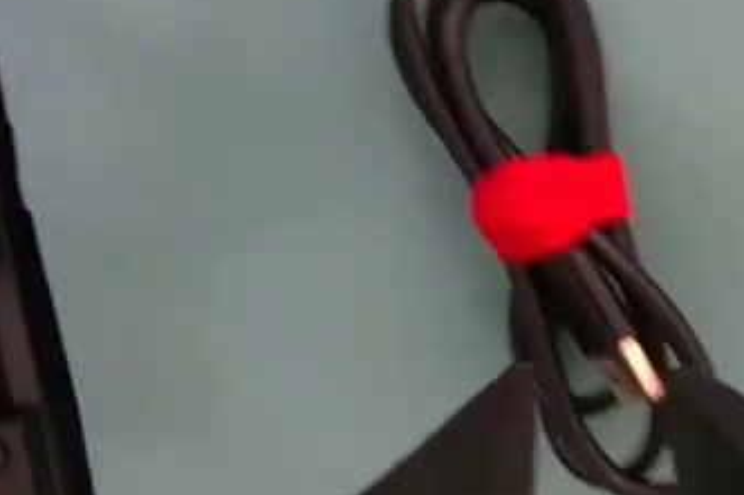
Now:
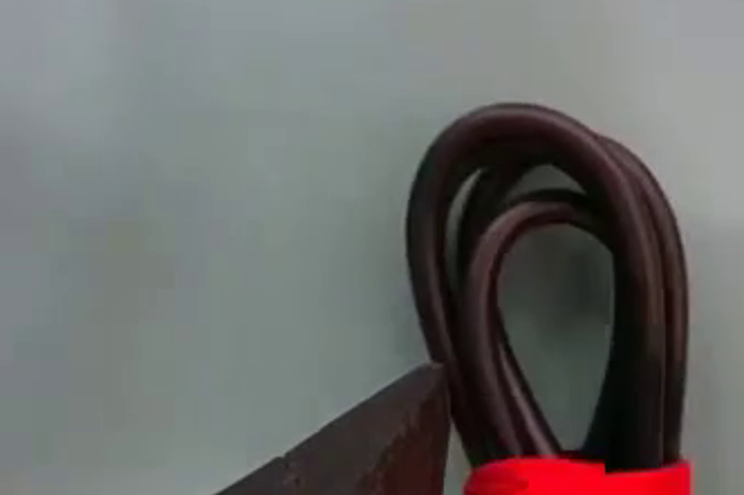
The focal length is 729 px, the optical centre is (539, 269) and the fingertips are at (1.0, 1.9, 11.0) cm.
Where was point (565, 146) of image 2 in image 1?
out of view
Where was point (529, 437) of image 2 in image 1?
[507, 151]
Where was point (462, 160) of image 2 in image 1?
out of view
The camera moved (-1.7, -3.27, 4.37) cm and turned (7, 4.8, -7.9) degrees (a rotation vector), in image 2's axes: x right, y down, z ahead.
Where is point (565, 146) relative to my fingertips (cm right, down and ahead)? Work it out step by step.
In image 1: out of view, so can't triangulate
Depth by eye ≈ 10.7 cm
Right of the camera = (x - centre x) × depth / focal length = (565 - 539) × 10.7 / 729 = 0.4 cm
Down from the camera = (y - centre y) × depth / focal length = (146 - 269) × 10.7 / 729 = -1.8 cm
Offset = (right, down, depth) - fingertips = (0.4, -1.8, 10.7) - (1.0, 1.9, 11.0) = (-0.6, -3.7, -0.3) cm
Would the fingertips close on that exact spot? no
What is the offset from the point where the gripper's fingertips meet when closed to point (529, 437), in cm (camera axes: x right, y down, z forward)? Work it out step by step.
In image 1: (507, 151)
Lens distortion: small
With the camera's turn undone = (507, 151) rotated by (-7, -4.8, 7.9) degrees = (457, 233)
Parallax in y = 233 - 437 = -204 px
Pixels from centre = 233 - 269 = -36 px
Depth = (focal length × move down - pixels from centre × move ahead) / parallax = (729 × (-3.27) - (-36) × 4.37) / (-204) = (-2383.83 - (-157.32)) / (-204) = -2226.51 / (-204) = 10.9 cm
Right of the camera = (x - centre x) × depth / focal length = (529 - 539) × 10.9 / 729 = -0.1 cm
Down from the camera = (y - centre y) × depth / focal length = (437 - 269) × 10.9 / 729 = 2.5 cm
Offset = (right, down, depth) - fingertips = (-0.1, 2.5, 10.9) - (1.0, 1.9, 11.0) = (-1.1, 0.6, -0.1) cm
Would the fingertips close on that exact spot? yes
